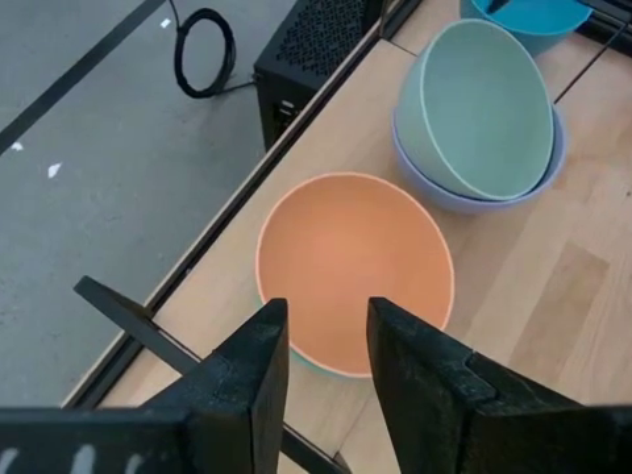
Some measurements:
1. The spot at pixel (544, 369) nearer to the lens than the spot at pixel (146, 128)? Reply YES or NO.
YES
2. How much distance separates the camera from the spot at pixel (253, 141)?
around 1439 millimetres
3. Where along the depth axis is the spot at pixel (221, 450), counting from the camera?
around 40 millimetres
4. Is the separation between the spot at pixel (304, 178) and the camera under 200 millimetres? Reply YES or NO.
NO
